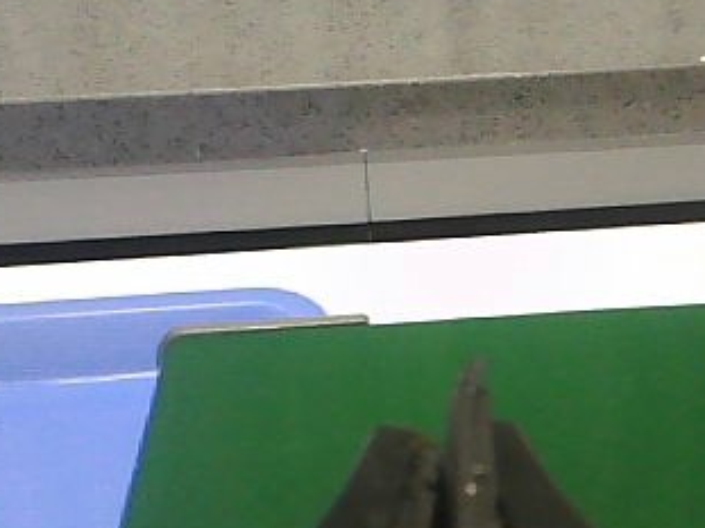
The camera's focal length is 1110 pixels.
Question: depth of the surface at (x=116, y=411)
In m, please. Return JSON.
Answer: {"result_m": 0.497}

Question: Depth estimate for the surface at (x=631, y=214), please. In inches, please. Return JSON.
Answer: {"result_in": 23.6}

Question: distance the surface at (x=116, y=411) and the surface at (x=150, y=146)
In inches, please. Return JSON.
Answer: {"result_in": 5.7}

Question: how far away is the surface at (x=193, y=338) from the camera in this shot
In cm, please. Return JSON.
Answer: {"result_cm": 42.8}

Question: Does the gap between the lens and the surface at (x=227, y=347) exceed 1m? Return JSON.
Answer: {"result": false}

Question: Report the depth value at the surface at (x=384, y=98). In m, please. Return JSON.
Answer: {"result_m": 0.560}

